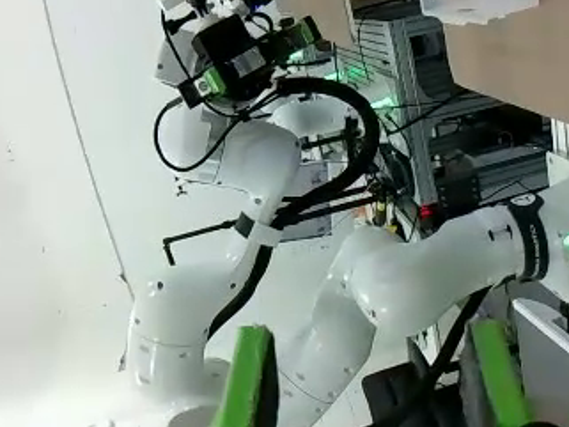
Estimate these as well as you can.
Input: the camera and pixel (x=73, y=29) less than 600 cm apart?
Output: Yes.
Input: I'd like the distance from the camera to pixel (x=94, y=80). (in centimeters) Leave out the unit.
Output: 435.7
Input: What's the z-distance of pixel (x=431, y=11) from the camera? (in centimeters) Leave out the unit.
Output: 81.5
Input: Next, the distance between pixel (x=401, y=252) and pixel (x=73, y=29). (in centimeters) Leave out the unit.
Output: 399.4
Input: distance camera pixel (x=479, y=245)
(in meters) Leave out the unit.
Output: 0.833
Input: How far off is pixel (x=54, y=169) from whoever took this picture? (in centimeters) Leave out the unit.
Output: 446.5
